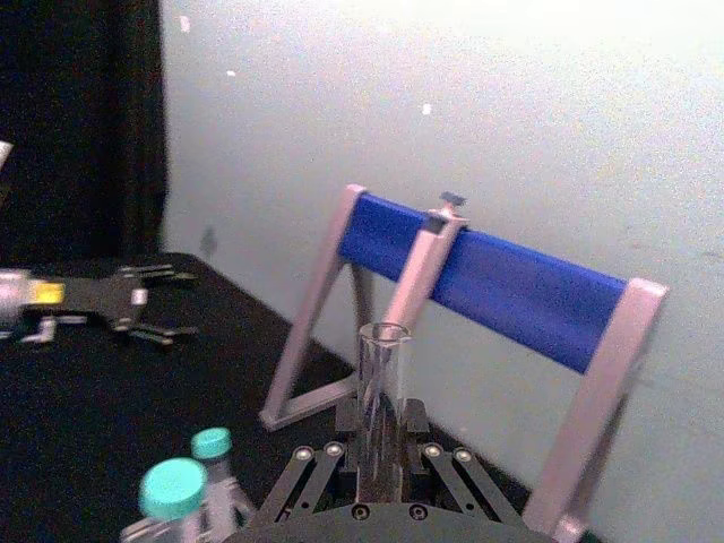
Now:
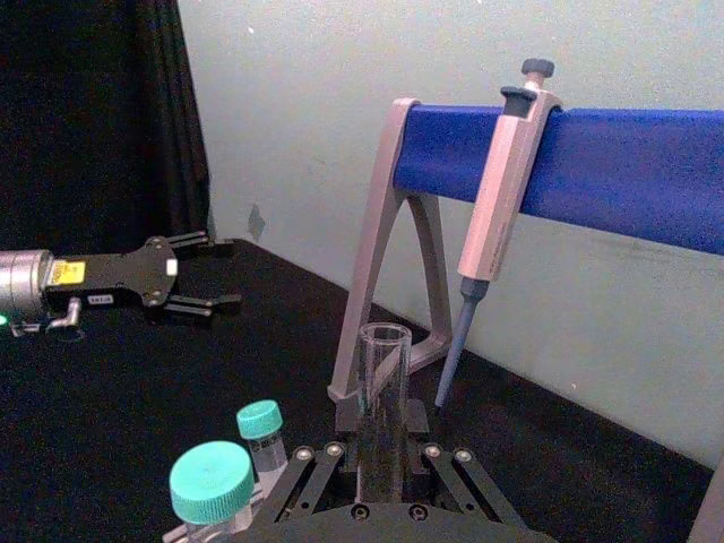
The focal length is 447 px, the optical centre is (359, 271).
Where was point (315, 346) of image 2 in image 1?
[252, 373]
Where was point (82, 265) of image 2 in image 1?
[60, 287]
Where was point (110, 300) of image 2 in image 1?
[81, 321]
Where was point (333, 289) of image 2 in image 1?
[277, 320]
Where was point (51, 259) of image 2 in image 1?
[33, 279]
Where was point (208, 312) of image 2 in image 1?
[167, 341]
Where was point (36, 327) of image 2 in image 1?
[3, 337]
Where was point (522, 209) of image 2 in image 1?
[432, 296]
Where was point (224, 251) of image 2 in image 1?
[187, 284]
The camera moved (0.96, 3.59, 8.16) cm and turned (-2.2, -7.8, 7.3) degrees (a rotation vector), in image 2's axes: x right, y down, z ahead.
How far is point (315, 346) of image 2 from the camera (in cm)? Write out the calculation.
Match in image 1: (252, 373)
Lens distortion: small
Without the rotation = (252, 373) rotated by (2.2, 7.8, -7.3) degrees = (327, 362)
Parallax in y = 362 − 346 = 16 px
Pixels from centre = 362 − 271 = 91 px
Depth = (focal length × move down − pixels from centre × move ahead) ÷ parallax = (447 × 3.59 − 91 × 8.16) ÷ 16 = (1604.73 − 742.56) ÷ 16 = 862.17 ÷ 16 = 53.9 cm
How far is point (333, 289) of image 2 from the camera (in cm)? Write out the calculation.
Match in image 1: (277, 320)
Lens distortion: small
Without the rotation = (277, 320) rotated by (2.2, 7.8, -7.3) degrees = (344, 308)
Parallax in y = 308 − 289 = 19 px
Pixels from centre = 308 − 271 = 37 px
Depth = (focal length × move down − pixels from centre × move ahead) ÷ parallax = (447 × 3.59 − 37 × 8.16) ÷ 19 = (1604.73 − 301.92) ÷ 19 = 1302.81 ÷ 19 = 68.6 cm
